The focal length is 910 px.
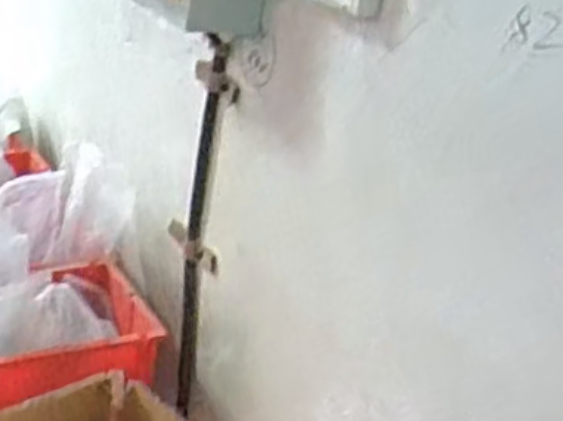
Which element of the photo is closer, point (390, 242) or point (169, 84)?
point (390, 242)

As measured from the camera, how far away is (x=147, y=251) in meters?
1.32

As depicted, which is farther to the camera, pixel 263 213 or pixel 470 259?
pixel 263 213

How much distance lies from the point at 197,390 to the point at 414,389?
0.43 meters

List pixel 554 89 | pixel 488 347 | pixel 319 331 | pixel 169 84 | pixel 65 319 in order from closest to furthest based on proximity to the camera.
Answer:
pixel 554 89 → pixel 488 347 → pixel 319 331 → pixel 65 319 → pixel 169 84

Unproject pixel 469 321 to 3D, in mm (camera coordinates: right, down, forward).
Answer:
(156, 92, 775)

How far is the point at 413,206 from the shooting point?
2.701ft

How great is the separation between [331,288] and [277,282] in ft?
0.31

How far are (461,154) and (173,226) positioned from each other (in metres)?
0.53

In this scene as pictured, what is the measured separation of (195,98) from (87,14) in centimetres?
44.3

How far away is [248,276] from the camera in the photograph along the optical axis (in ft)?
3.46

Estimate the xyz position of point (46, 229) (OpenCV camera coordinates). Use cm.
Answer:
(-32.9, 2.7, 125.5)

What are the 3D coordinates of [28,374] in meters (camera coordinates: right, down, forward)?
(-0.290, 0.189, 1.028)

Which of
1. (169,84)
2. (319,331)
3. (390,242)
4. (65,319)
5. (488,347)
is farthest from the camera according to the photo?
(169,84)

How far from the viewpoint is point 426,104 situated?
79.5 cm

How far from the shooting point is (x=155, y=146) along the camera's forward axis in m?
1.25

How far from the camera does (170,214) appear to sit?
4.033ft

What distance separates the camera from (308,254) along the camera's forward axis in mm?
956

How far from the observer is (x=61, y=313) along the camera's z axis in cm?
103.3

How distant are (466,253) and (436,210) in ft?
0.16

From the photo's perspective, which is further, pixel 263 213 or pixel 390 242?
pixel 263 213

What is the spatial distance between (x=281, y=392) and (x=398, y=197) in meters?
0.29

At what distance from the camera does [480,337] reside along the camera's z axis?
0.77 meters
